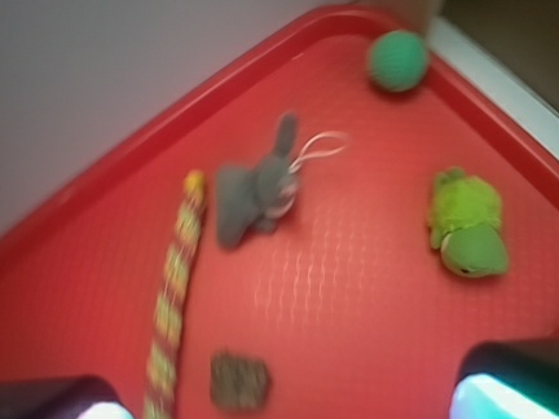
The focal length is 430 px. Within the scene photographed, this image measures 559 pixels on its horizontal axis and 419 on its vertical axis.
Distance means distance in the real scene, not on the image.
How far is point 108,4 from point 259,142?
0.128 metres

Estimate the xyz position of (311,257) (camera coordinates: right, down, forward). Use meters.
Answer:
(0.021, 0.032, 0.281)

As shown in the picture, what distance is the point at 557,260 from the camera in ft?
0.855

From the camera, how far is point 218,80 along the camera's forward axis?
0.323 m

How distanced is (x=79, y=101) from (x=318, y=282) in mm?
194

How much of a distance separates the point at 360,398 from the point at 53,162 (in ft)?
0.841

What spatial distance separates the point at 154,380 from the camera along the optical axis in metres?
0.254

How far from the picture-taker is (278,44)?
32.5 centimetres

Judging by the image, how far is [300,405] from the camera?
0.252 metres

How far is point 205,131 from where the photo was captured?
324 mm

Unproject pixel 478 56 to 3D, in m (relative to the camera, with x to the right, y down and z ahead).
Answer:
(0.152, -0.119, 0.322)

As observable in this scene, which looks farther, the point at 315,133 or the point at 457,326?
the point at 315,133

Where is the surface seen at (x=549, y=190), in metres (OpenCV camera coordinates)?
(0.180, -0.013, 0.273)

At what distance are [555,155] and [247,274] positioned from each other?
0.232 metres

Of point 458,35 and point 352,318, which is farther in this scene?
point 458,35

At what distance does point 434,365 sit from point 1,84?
301 mm

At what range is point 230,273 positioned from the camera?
28.4 centimetres

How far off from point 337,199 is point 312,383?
0.397 ft

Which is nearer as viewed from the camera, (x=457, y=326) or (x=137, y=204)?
(x=457, y=326)

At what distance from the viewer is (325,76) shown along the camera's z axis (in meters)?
0.325

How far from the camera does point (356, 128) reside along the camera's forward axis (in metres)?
0.308
